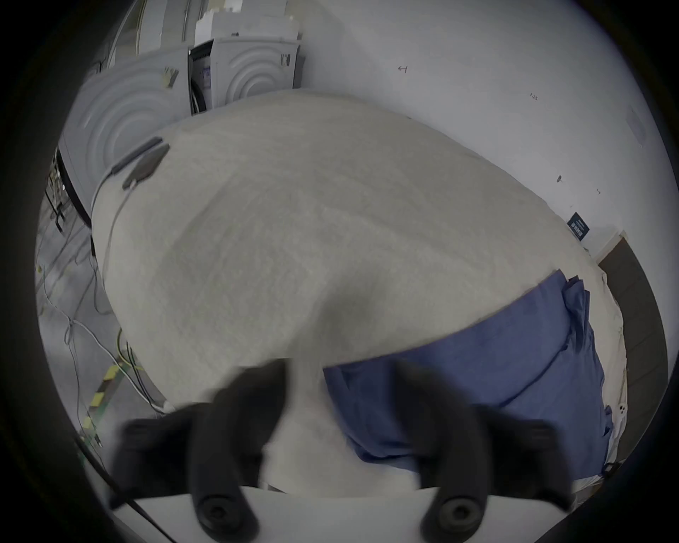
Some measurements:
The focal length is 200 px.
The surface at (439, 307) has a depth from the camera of 17.1 cm.
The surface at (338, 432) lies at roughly 10.6 cm from the camera.
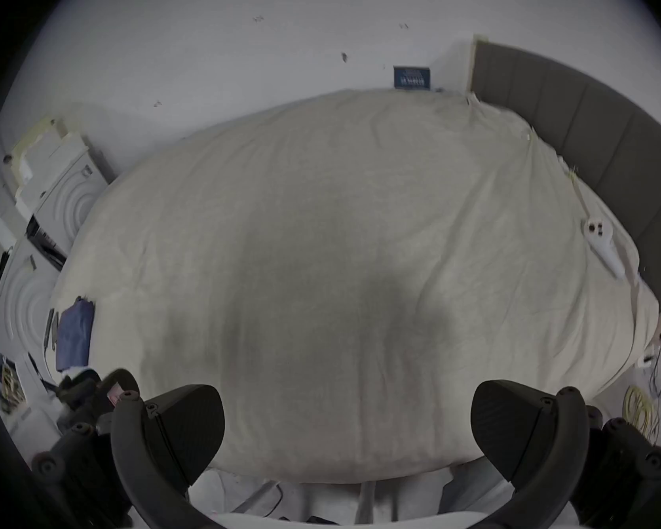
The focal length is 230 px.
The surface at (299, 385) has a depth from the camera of 21.9 cm.
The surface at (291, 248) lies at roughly 32.3 cm from the camera.
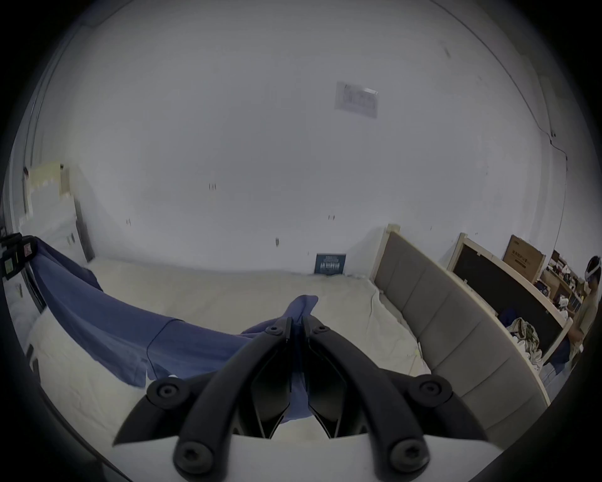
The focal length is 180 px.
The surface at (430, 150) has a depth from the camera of 76.6 cm.
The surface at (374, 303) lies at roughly 72.4 cm from the camera.
